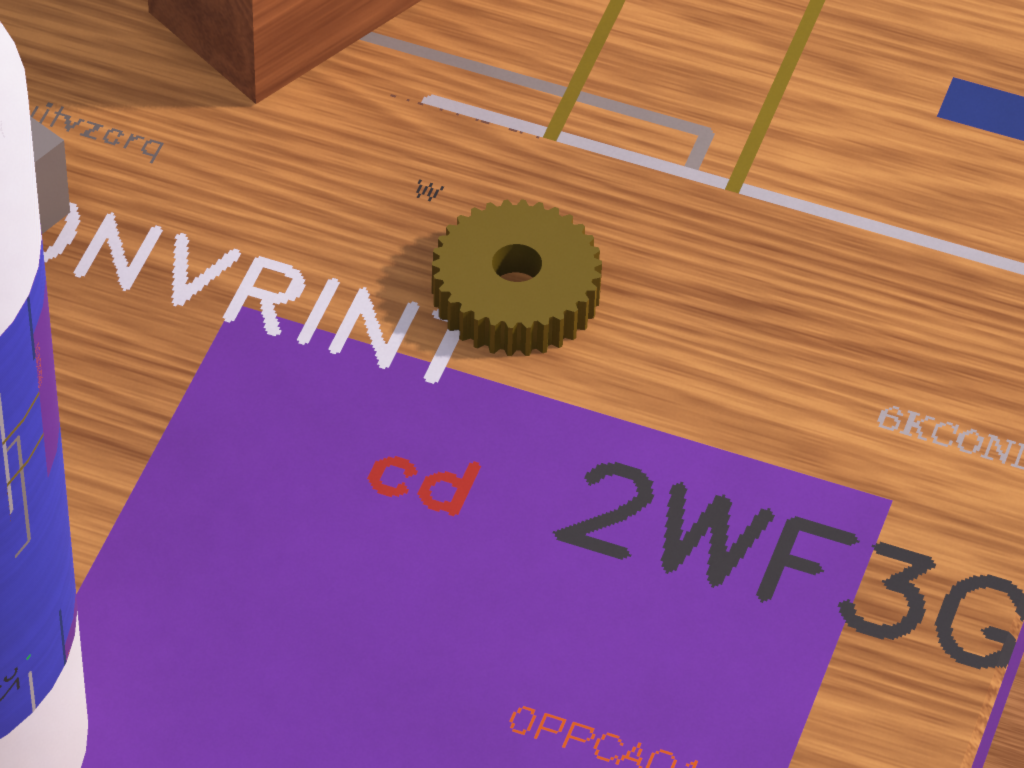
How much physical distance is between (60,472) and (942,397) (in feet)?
0.73

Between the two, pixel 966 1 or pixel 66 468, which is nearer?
pixel 66 468

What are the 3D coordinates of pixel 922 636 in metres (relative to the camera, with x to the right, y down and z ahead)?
(0.085, 0.053, 0.870)

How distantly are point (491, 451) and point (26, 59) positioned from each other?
6.17 inches

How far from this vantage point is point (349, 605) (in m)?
0.87

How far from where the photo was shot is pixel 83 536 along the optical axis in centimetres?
88.2

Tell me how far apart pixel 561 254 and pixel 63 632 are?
17.0 centimetres

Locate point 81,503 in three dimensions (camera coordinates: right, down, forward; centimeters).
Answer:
(-9.1, 2.5, 88.7)

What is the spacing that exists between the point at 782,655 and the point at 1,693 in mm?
170

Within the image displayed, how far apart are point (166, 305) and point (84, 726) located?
118 mm

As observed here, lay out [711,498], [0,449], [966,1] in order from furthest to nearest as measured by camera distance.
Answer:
1. [966,1]
2. [711,498]
3. [0,449]

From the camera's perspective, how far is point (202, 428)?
0.90 meters

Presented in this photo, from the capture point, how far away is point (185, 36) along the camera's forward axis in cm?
97.0

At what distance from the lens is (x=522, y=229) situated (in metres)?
0.93

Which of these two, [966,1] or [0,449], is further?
[966,1]

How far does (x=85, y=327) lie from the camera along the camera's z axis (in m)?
0.92

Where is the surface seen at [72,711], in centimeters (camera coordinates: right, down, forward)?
(-8.7, 6.5, 82.7)

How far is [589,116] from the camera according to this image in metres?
0.96

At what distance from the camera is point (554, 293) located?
91.5 centimetres

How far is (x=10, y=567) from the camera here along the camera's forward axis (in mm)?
767

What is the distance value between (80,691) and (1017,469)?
0.689 ft

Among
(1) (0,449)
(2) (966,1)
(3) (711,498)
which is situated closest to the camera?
(1) (0,449)
